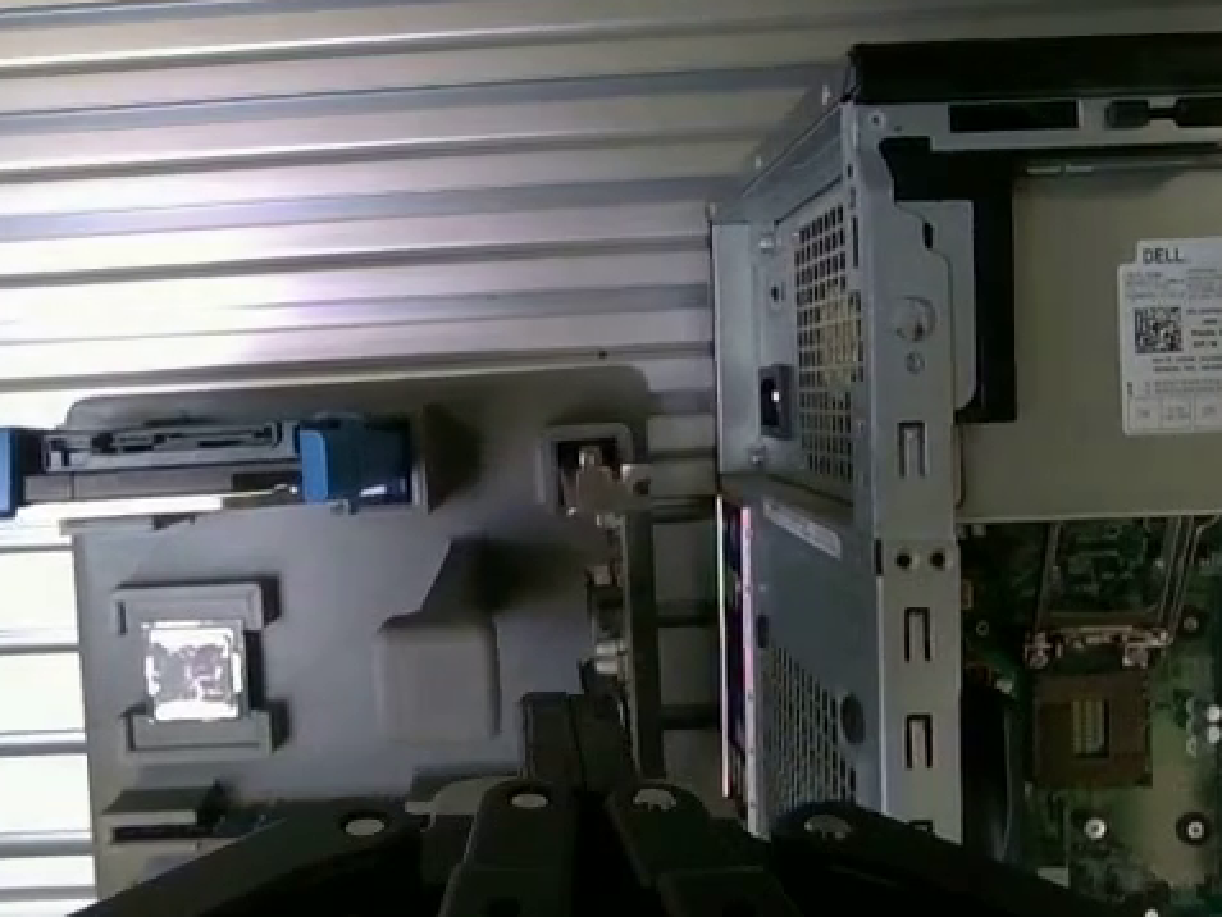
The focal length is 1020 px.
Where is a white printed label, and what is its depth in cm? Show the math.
Position in the image: (1218, 313)
Edges: (1218, 239), (1218, 431)
Span in pixels = 431 - 239 = 192 px
True span ≈ 4.2 cm
Depth = focal length · true span / span in pixels = 1020 · 4.2 / 192 = 22.3 cm
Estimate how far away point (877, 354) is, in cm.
20.5
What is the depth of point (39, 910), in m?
0.387
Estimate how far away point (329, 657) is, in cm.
37.4
